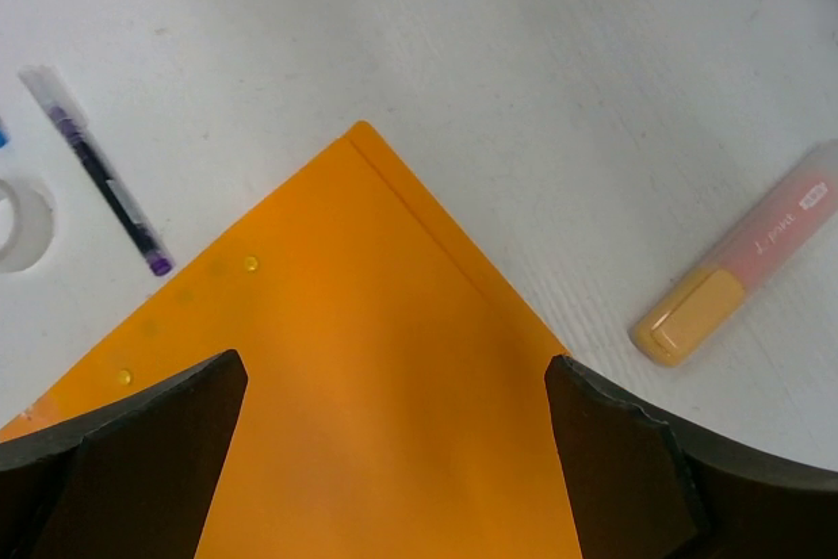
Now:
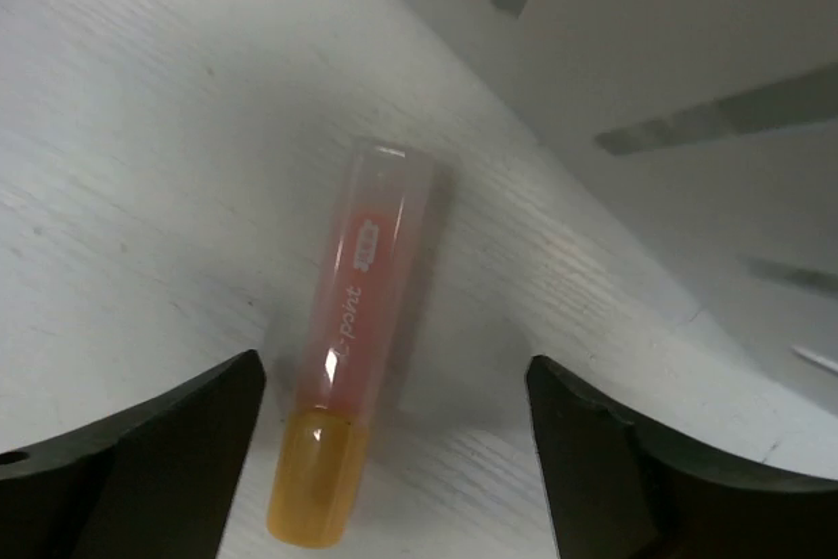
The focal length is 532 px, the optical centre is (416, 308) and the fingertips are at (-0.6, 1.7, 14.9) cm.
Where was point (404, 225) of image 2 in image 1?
[835, 197]
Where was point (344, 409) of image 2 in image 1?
[744, 280]
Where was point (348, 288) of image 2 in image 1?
[788, 214]
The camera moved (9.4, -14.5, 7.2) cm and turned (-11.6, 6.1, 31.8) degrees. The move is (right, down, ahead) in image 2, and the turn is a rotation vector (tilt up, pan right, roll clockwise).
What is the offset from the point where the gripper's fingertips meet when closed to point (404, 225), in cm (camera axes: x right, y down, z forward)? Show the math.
Match in image 1: (835, 197)
Lens distortion: small
Without the rotation = (835, 197) rotated by (11.6, -6.1, -31.8) degrees = (639, -108)
Parallax in y = -108 − 225 = -333 px
Pixels from centre = -108 − 308 = -416 px
Depth = (focal length × move down − pixels from centre × move ahead) / parallax = (532 × (-14.5) − (-416) × 7.2) / (-333) = (-7714 − (-2995.2)) / (-333) = -4718.8 / (-333) = 14.2 cm
Right of the camera = (x − centre x) × depth / focal length = (404 − 416) × 14.2 / 532 = -0.3 cm
Down from the camera = (y − centre y) × depth / focal length = (225 − 308) × 14.2 / 532 = -2.2 cm
Offset = (right, down, depth) − fingertips = (-0.3, -2.2, 14.2) − (-0.6, 1.7, 14.9) = (0.3, -3.9, -0.7) cm
Between the fingers? no
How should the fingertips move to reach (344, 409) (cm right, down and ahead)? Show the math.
Match in image 1: (744, 280)
Lens distortion: small
Without the rotation = (744, 280) rotated by (11.6, -6.1, -31.8) degrees = (598, 21)
Parallax in y = 21 − 409 = -388 px
Pixels from centre = 21 − 308 = -287 px
Depth = (focal length × move down − pixels from centre × move ahead) / parallax = (532 × (-14.5) − (-287) × 7.2) / (-388) = (-7714 − (-2066.4)) / (-388) = -5647.6 / (-388) = 14.6 cm
Right of the camera = (x − centre x) × depth / focal length = (344 − 416) × 14.6 / 532 = -2.0 cm
Down from the camera = (y − centre y) × depth / focal length = (409 − 308) × 14.6 / 532 = 2.8 cm
Offset = (right, down, depth) − fingertips = (-2.0, 2.8, 14.6) − (-0.6, 1.7, 14.9) = (-1.4, 1.1, -0.3) cm
Between the fingers? yes
